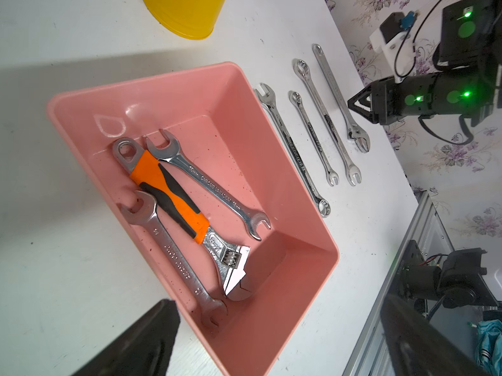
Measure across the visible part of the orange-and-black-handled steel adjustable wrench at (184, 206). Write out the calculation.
True size ≈ 18.1 cm
Opposite edges: (129, 138), (242, 277)
Apparent size = √((242 − 129)² + (277 − 138)²) = 179 px
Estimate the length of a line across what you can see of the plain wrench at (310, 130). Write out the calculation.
True size ≈ 18.1 cm
Opposite edges: (292, 90), (335, 184)
Apparent size = √((335 − 292)² + (184 − 90)²) = 103 px
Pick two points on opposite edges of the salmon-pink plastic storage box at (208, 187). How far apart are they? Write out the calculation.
True size ≈ 23.4 cm
Opposite edges: (135, 80), (299, 321)
Apparent size = √((299 − 135)² + (321 − 80)²) = 292 px
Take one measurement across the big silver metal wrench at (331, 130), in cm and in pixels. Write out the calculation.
True size ≈ 26.5 cm
Opposite edges: (296, 59), (358, 183)
Apparent size = √((358 − 296)² + (183 − 59)²) = 139 px
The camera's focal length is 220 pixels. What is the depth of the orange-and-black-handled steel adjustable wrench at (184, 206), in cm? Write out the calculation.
Depth = focal length × true size / apparent size = 220 × 18.1 / 179 = 22.2 cm
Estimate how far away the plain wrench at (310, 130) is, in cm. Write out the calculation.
Depth = focal length × true size / apparent size = 220 × 18.1 / 103 = 38.7 cm
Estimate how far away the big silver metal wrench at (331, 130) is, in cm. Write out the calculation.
Depth = focal length × true size / apparent size = 220 × 26.5 / 139 = 41.9 cm
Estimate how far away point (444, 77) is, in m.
0.300
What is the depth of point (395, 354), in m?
0.086
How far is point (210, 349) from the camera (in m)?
0.151
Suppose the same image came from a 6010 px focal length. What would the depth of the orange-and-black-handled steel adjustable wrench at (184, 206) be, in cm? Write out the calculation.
Depth = focal length × true size / apparent size = 6010 × 18.1 / 179 = 607.7 cm
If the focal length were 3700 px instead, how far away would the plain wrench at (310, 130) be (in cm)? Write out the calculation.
Depth = focal length × true size / apparent size = 3700 × 18.1 / 103 = 650.2 cm
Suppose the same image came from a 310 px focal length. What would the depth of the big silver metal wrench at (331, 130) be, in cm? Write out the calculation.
Depth = focal length × true size / apparent size = 310 × 26.5 / 139 = 59.1 cm
